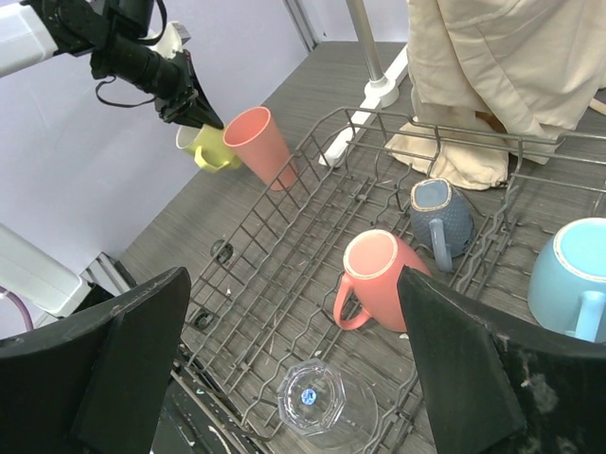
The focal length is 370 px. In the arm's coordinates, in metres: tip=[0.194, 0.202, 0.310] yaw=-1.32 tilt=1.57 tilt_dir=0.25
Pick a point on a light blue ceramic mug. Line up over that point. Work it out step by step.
Light blue ceramic mug: pixel (566, 288)
Where the gripper would land: (429, 429)
Gap right in the image: about 0.138 m
Gap up in the image: about 0.068 m
Image right, in the arm's axes = (cos(yaw), sin(yaw)) = (cos(-1.32), sin(-1.32)) = (0.248, -0.969)
Image up, in the arm's axes = (-sin(yaw), cos(yaw)) = (0.969, 0.248)
Move = gap right * image right + gap up * image up = 0.138 * (0.248, -0.969) + 0.068 * (0.969, 0.248) = (0.100, -0.117) m
Goal = tip + move = (0.194, 0.202) + (0.100, -0.117) = (0.294, 0.085) m
Distance to move = sqrt(0.100^2 + (-0.117)^2) = 0.154 m
Lined up before moving (within 0.02 m)? 0.154 >= 0.02, so no
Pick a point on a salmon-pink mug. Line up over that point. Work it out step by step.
Salmon-pink mug: pixel (375, 257)
Where the gripper would land: (429, 429)
Gap right in the image: about -0.001 m
Gap up in the image: about 0.128 m
Image right, in the arm's axes = (cos(yaw), sin(yaw)) = (cos(-1.32), sin(-1.32)) = (0.248, -0.969)
Image up, in the arm's axes = (-sin(yaw), cos(yaw)) = (0.969, 0.248)
Move = gap right * image right + gap up * image up = -0.001 * (0.248, -0.969) + 0.128 * (0.969, 0.248) = (0.124, 0.033) m
Goal = tip + move = (0.194, 0.202) + (0.124, 0.033) = (0.318, 0.235) m
Distance to move = sqrt(0.124^2 + 0.033^2) = 0.128 m
Lined up before moving (within 0.02 m)? 0.128 >= 0.02, so no
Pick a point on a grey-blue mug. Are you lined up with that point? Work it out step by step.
Grey-blue mug: pixel (440, 215)
Where the gripper would land: (429, 429)
Gap right in the image: about 0.068 m
Gap up in the image: about 0.178 m
Image right, in the arm's axes = (cos(yaw), sin(yaw)) = (cos(-1.32), sin(-1.32)) = (0.248, -0.969)
Image up, in the arm's axes = (-sin(yaw), cos(yaw)) = (0.969, 0.248)
Move = gap right * image right + gap up * image up = 0.068 * (0.248, -0.969) + 0.178 * (0.969, 0.248) = (0.189, -0.022) m
Goal = tip + move = (0.194, 0.202) + (0.189, -0.022) = (0.383, 0.180) m
Distance to move = sqrt(0.189^2 + (-0.022)^2) = 0.190 m
Lined up (within 0.02 m)? 0.190 >= 0.02, so no
